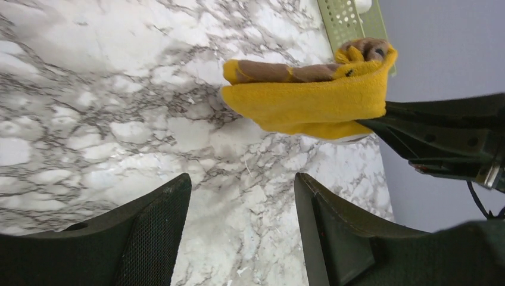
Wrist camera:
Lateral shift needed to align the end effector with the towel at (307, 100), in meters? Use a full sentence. Laterally, the towel at (307, 100) lies away from the gripper tips by 0.055 m right.
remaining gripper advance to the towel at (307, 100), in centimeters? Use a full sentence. The along-axis distance from the fingertips to the towel at (307, 100) works out to 9.8 cm.
